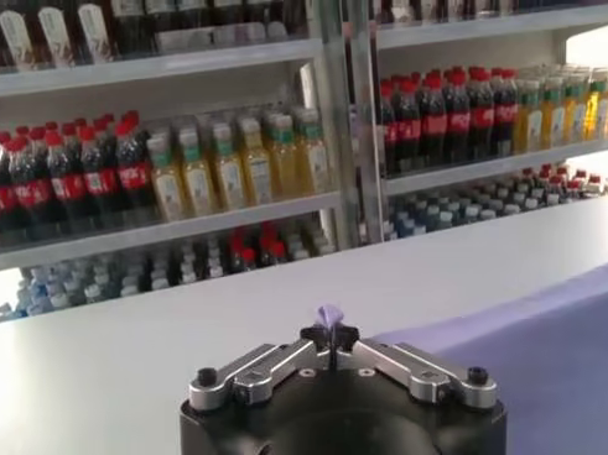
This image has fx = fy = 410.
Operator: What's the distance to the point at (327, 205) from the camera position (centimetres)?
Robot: Estimated at 102.1 cm.
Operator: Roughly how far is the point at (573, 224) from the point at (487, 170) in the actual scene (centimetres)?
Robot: Around 64.0 cm, point to point.
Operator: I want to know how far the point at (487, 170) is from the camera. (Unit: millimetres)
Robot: 1098 mm.
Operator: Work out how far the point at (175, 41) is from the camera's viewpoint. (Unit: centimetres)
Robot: Its depth is about 88.5 cm.
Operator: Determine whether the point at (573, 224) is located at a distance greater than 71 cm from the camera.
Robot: No.
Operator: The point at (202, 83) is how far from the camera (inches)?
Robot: The camera is 47.6 in from the point at (202, 83).
